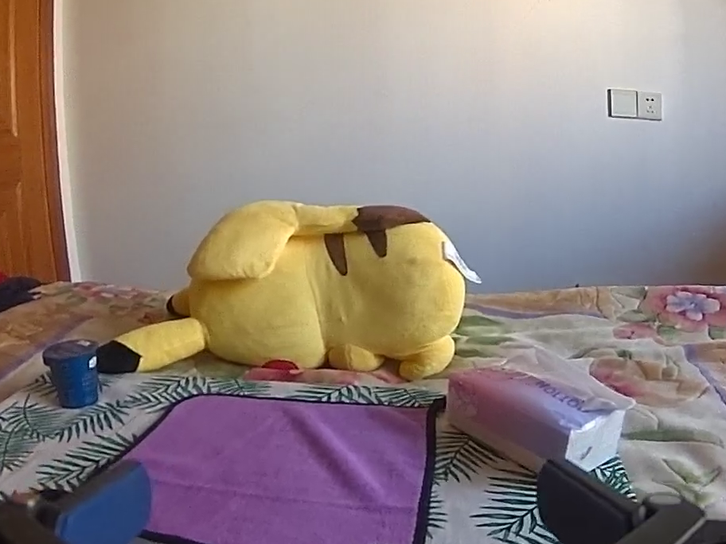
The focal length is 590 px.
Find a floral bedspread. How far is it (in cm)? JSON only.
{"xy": [721, 430], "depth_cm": 55.4}
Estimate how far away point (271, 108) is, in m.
1.736
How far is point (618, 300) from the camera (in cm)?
95.6
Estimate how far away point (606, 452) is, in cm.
49.2
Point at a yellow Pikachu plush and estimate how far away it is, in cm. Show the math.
Location: (349, 287)
Edges: (286, 361), (290, 202)
Size in the image = √((290 − 286)² + (361 − 202)²) = 159 px
True size ≈ 21.7 cm
Depth = focal length × true size / size in the image = 590 × 21.7 / 159 = 80.5 cm
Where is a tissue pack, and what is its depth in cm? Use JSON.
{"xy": [566, 416], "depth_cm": 46.6}
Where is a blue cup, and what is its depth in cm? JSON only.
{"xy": [71, 362], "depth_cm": 61.2}
